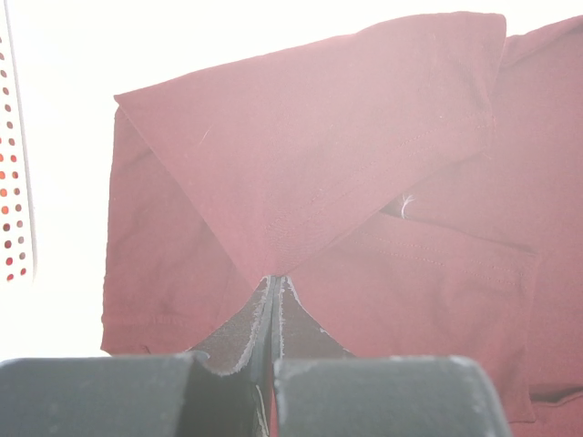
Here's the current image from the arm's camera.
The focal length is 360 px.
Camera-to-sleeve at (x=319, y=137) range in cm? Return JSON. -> {"result_cm": 20.4}
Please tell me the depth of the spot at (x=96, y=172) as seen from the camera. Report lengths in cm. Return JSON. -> {"result_cm": 24.9}
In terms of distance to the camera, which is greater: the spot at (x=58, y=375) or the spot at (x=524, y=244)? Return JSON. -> {"result": "spot at (x=524, y=244)"}
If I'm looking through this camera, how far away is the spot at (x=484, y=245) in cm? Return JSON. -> {"result_cm": 21.1}
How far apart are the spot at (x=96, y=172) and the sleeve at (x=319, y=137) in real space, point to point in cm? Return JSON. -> {"result_cm": 16.2}
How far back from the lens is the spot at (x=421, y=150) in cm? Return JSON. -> {"result_cm": 20.0}
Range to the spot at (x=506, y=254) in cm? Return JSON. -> {"result_cm": 21.0}
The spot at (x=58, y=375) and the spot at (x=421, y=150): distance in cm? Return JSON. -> {"result_cm": 19.9}
